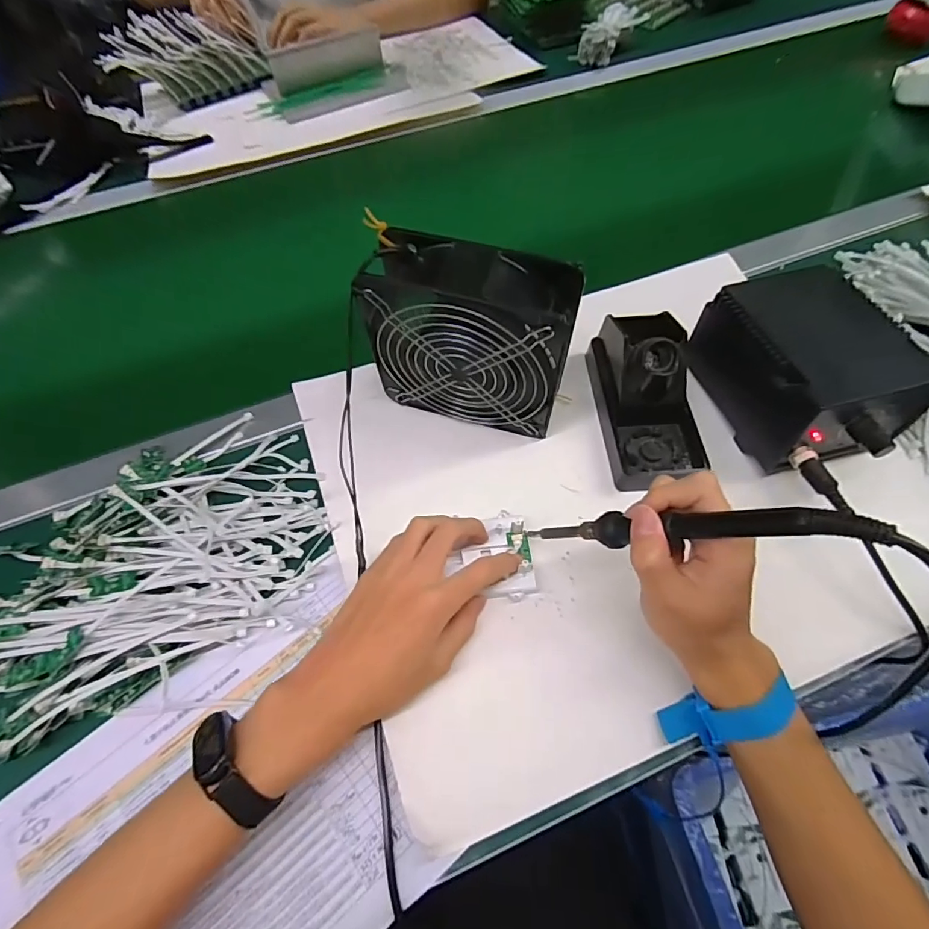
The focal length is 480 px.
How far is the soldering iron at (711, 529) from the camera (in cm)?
27.3
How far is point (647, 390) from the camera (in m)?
0.365
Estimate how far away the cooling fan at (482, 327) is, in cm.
37.8
